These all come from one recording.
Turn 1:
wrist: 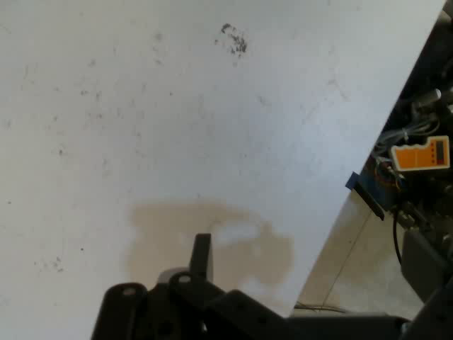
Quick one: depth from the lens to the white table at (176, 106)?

46.1 centimetres.

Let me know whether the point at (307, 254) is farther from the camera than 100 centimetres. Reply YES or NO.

NO.

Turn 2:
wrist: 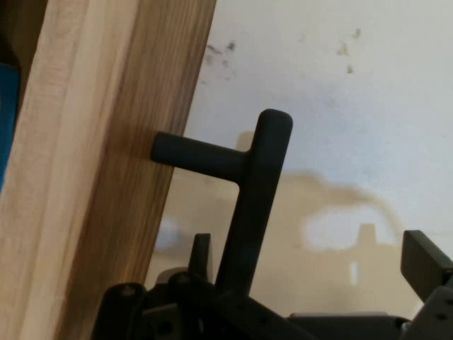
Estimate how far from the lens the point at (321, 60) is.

24.4 centimetres.

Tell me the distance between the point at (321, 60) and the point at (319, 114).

3.1 centimetres.

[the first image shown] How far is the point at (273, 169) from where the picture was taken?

45.6 centimetres.

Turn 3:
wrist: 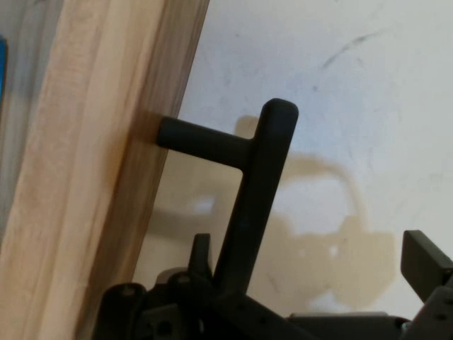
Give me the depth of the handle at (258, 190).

16.7 centimetres.

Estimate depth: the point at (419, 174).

24.9 centimetres.

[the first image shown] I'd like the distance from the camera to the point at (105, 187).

46.8 centimetres.

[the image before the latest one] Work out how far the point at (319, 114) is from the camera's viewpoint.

24.4 centimetres.

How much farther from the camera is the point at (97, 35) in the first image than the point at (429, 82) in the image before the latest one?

22.9 centimetres.

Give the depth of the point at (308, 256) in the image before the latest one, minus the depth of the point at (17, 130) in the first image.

-22.9 centimetres.

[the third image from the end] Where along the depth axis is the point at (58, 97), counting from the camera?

46.9 centimetres.

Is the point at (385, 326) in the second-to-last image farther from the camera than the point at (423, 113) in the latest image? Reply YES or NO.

NO.

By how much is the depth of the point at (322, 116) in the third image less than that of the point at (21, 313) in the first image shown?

22.7 centimetres.

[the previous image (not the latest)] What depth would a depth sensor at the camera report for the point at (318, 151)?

24.3 centimetres.

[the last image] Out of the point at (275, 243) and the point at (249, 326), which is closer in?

The point at (249, 326).

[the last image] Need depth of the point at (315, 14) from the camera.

24.6 centimetres.

